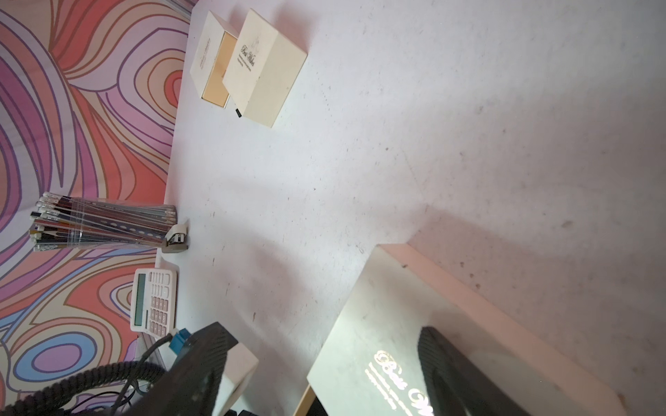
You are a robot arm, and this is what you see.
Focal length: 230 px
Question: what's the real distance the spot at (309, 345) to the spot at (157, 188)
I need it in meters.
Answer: Roughly 0.570 m in a straight line.

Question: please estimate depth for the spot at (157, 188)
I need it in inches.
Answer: It's 22.6 in away.

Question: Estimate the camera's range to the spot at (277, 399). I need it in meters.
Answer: It's roughly 0.211 m from the lens.

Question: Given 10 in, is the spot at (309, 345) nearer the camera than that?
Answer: Yes.

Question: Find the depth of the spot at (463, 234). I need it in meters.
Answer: 0.124 m, roughly.

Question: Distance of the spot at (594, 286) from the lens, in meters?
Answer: Looks like 0.092 m.

